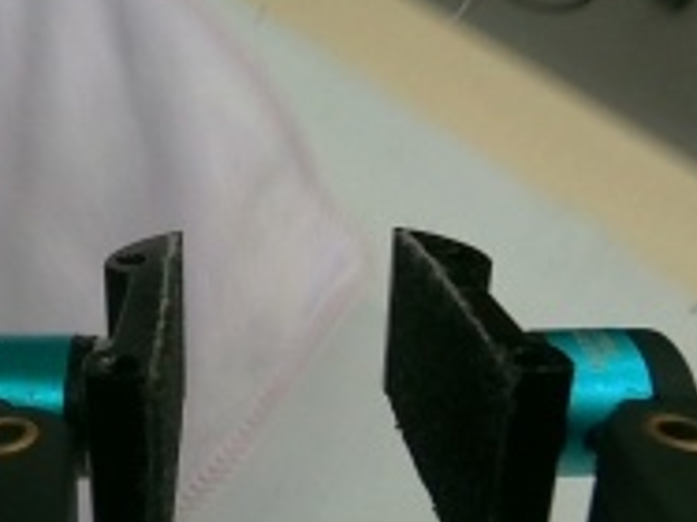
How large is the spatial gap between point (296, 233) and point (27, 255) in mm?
92

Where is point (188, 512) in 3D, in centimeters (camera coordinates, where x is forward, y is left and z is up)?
(22.3, 4.5, -7.1)

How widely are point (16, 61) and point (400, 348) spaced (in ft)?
0.823

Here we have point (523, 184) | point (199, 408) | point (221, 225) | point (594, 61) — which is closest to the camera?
point (199, 408)

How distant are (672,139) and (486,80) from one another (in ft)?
3.303

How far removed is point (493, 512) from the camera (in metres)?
0.081

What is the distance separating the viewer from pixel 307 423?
246mm

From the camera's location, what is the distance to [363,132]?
31.3cm

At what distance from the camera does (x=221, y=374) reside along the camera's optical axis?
248 mm

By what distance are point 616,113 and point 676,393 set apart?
1273mm

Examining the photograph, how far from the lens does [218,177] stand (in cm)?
29.0

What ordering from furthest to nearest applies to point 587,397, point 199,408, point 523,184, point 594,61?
point 594,61 → point 523,184 → point 199,408 → point 587,397

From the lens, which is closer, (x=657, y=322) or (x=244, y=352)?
(x=244, y=352)

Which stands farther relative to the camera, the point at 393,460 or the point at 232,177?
the point at 232,177

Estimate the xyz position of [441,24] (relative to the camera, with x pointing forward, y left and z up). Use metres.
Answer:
(0.370, -0.039, 0.104)

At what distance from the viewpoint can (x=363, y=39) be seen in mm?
353

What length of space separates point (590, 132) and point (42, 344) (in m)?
0.308

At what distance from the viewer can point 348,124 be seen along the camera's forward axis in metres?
0.314

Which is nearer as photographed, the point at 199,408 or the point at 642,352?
the point at 642,352

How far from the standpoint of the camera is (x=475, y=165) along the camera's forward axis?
31.4 centimetres

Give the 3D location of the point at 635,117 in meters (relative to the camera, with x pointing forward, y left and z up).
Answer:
(1.287, -0.413, 0.211)

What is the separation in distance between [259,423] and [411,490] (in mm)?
48

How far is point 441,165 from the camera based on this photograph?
311 mm
